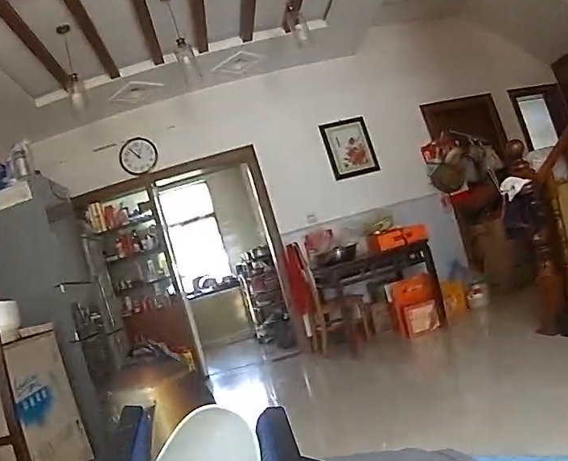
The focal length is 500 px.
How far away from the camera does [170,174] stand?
4.087 meters

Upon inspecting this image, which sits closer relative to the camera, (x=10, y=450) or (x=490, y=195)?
(x=10, y=450)

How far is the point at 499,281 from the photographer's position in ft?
13.109

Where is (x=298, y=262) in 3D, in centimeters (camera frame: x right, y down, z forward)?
(11.4, 25.6, 397.6)

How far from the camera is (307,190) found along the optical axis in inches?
165.19

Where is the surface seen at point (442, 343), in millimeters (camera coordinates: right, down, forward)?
(1057, 707, 3074)

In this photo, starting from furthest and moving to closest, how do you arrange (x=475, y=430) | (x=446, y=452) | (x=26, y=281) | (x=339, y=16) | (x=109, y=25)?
1. (x=339, y=16)
2. (x=109, y=25)
3. (x=26, y=281)
4. (x=475, y=430)
5. (x=446, y=452)

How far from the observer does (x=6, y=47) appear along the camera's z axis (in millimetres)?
2508

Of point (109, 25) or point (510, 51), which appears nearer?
point (109, 25)

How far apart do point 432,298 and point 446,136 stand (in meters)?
1.619

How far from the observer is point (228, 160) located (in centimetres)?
415.1

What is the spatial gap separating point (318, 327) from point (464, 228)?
162.6 cm

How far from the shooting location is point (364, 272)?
3.714 m

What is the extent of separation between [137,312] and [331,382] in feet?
5.987

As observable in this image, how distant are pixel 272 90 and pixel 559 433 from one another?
3.551 m

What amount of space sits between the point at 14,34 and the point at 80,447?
7.634ft

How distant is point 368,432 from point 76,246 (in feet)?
6.903

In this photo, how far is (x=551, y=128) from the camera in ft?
14.839

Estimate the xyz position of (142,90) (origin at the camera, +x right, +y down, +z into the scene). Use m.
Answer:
(-1.103, -1.158, 3.803)

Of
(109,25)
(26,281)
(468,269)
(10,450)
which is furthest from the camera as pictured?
(468,269)

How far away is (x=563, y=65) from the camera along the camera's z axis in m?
4.373

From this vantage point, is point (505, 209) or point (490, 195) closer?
point (505, 209)

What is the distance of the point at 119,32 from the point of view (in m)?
2.945
